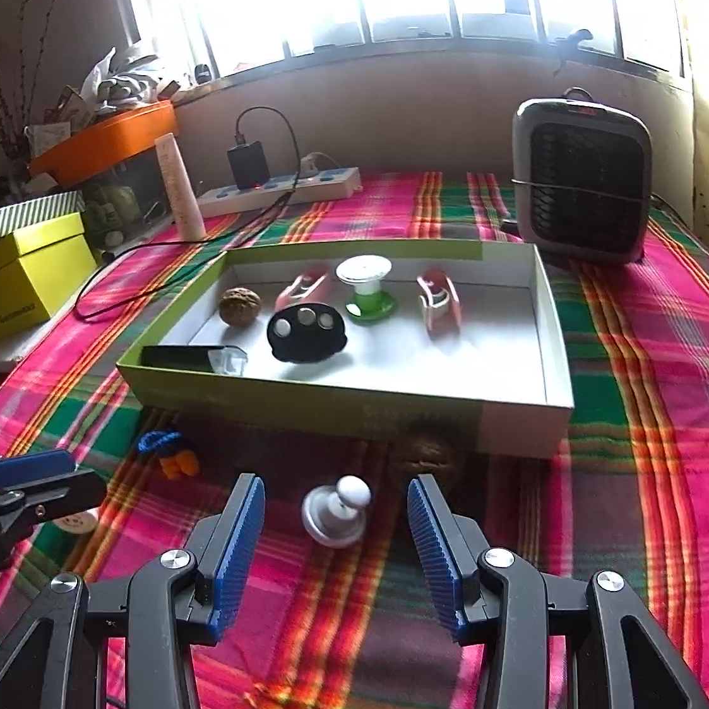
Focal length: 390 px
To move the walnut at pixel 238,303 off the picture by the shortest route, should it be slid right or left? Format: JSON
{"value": "left"}
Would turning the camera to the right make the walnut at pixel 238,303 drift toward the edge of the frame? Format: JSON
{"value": "yes"}
